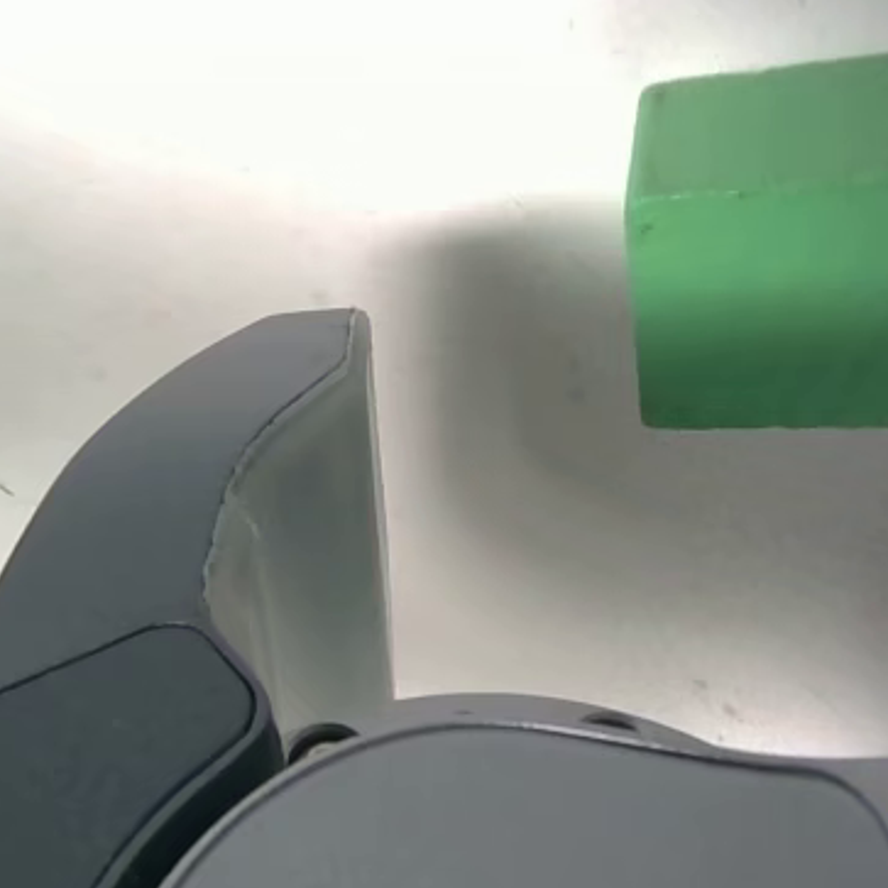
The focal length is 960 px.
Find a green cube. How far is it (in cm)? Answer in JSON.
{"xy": [788, 240], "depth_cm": 12.2}
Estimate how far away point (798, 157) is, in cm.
12.4
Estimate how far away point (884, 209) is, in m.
0.116
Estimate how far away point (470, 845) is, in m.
0.055
